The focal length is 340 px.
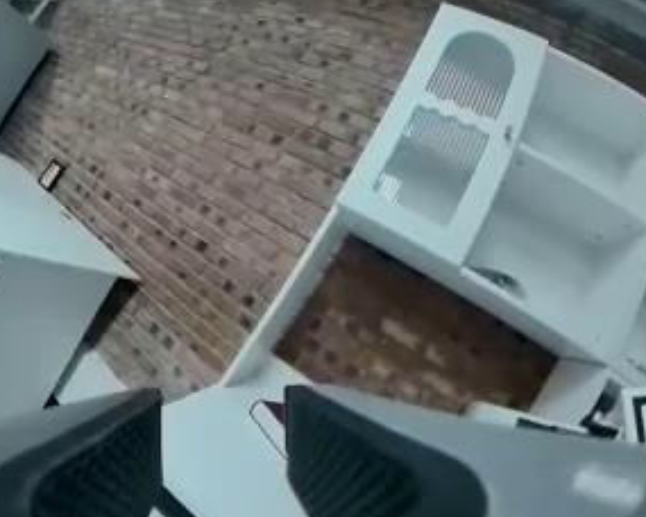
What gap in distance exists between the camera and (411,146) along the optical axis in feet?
2.56

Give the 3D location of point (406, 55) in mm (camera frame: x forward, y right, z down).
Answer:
(1130, 331, -701)

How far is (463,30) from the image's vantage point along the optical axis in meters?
0.79

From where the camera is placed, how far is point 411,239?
2.436 feet

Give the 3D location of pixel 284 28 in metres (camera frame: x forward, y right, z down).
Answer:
(1.213, -0.108, -0.928)

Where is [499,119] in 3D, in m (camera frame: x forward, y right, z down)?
(0.749, 0.416, -0.300)

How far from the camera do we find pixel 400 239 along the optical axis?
0.78 metres

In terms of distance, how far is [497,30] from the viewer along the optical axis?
778 mm

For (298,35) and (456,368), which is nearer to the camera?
(456,368)

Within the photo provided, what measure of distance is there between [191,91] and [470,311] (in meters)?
1.28

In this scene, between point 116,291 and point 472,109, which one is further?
point 116,291

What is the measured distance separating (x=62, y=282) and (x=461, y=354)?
3.824ft

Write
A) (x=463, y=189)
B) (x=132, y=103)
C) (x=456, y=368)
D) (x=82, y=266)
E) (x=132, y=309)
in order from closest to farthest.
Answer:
(x=463, y=189), (x=82, y=266), (x=456, y=368), (x=132, y=309), (x=132, y=103)

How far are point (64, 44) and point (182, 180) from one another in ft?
4.69

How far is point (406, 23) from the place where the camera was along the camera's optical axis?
1148 millimetres

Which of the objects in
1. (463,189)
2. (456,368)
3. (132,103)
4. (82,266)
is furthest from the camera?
(132,103)

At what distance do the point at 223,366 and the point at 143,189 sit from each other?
0.74 meters

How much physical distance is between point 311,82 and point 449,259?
817 millimetres

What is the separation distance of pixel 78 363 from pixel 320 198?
3.628 ft

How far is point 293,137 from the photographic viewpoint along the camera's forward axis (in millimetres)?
1143

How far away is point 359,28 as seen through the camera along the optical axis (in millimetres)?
1169

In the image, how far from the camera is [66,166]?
1.27 meters

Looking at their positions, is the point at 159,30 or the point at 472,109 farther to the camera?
the point at 159,30
